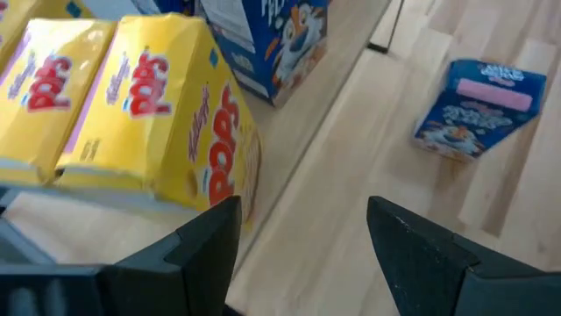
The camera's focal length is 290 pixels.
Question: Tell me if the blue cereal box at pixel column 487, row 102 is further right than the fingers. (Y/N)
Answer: Y.

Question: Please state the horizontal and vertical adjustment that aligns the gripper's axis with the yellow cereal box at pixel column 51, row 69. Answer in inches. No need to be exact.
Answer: Left 4 in, up 2 in.

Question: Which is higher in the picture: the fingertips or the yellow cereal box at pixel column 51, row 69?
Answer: The yellow cereal box at pixel column 51, row 69.

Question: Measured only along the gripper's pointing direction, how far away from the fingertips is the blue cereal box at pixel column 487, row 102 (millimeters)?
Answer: 143 mm.

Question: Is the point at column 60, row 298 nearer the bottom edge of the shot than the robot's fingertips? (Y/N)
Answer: Y.

